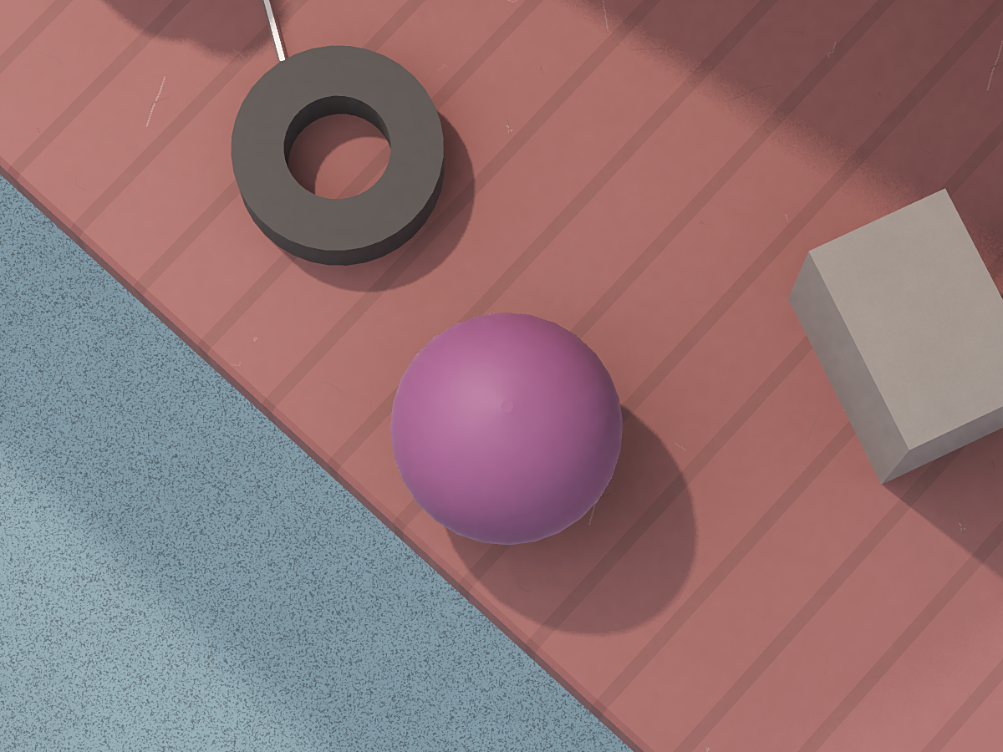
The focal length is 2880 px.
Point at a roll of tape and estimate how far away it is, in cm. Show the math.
Location: (313, 99)
Endpoints: (304, 51), (374, 259)
Apparent span = √((374 − 304)² + (259 − 51)²) = 219 px
Real span ≈ 6.6 cm
Depth = focal length × real span / apparent span = 2880 × 6.6 / 219 = 86.8 cm
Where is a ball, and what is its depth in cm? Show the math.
Location: (506, 428)
Endpoints: (491, 314), (522, 542)
Apparent span = √((522 − 491)² + (542 − 314)²) = 230 px
Real span ≈ 6.5 cm
Depth = focal length × real span / apparent span = 2880 × 6.5 / 230 = 81.4 cm
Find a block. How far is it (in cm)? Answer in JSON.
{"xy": [907, 333], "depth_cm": 80.8}
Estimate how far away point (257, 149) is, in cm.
86.0
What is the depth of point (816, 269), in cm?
81.4
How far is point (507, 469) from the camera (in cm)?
79.7
